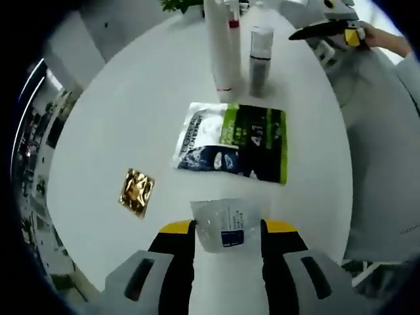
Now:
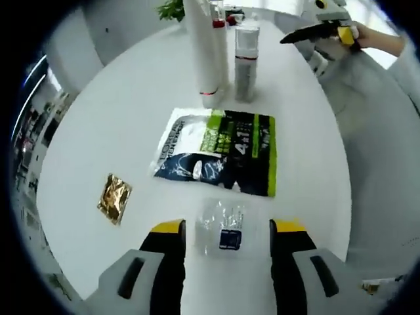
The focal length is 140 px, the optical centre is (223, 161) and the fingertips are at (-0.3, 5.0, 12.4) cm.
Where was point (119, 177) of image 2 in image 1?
[140, 171]
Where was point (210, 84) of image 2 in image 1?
[227, 81]
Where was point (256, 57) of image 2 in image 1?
[270, 57]
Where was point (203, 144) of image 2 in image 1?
[222, 137]
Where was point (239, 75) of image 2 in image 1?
[253, 73]
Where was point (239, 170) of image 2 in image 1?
[255, 160]
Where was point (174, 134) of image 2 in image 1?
[193, 128]
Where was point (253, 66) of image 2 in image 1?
[267, 66]
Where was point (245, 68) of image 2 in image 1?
[259, 67]
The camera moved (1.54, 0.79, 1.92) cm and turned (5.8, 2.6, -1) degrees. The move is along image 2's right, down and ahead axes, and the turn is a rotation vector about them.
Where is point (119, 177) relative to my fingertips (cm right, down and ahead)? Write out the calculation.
In image 1: (140, 171)
Lens distortion: too large to triangulate
Estimated depth: about 16.7 cm
Right of the camera: about -15.7 cm
Down from the camera: about 2.3 cm
From the fingertips = (right, down, depth) - fingertips = (-15.7, 2.3, 16.7) - (-0.3, 5.0, 12.4) = (-15.4, -2.7, 4.3) cm
Between the fingers? no
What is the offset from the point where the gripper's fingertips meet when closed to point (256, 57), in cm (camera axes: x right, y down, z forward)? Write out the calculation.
In image 1: (270, 57)
Lens distortion: too large to triangulate
Estimated depth: about 13.5 cm
Right of the camera: about 4.1 cm
Down from the camera: about -13.1 cm
From the fingertips = (right, down, depth) - fingertips = (4.1, -13.1, 13.5) - (-0.3, 5.0, 12.4) = (4.4, -18.1, 1.1) cm
Between the fingers? no
